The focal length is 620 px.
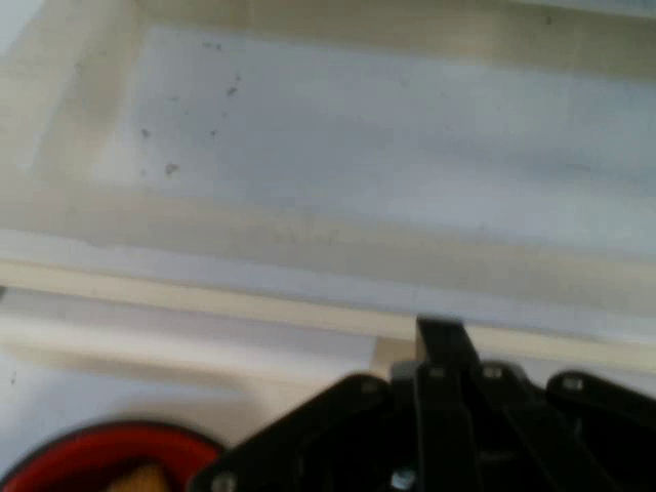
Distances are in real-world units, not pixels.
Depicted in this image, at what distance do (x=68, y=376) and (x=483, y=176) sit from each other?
0.252 meters

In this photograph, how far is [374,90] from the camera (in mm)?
370

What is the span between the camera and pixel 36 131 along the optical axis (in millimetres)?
362

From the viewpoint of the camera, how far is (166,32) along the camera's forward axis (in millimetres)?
375

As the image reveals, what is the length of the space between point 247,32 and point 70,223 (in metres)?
0.153

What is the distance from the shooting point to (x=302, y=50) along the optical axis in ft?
1.229

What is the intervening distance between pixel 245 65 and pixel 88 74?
0.091 metres

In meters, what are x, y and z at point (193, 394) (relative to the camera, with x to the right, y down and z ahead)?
(-0.071, 0.078, 0.327)

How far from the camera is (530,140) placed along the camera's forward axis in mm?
363

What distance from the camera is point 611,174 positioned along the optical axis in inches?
14.13

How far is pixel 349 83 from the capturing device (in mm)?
370

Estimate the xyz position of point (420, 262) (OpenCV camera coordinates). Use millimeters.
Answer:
(52, 10, 347)

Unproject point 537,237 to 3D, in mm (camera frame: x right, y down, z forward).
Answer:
(118, -4, 351)

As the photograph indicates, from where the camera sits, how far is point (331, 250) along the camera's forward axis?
1.144ft

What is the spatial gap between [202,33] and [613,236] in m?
0.266

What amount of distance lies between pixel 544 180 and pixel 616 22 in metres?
0.115

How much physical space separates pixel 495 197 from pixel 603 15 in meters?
0.137

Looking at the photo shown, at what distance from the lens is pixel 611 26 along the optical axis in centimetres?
38.1
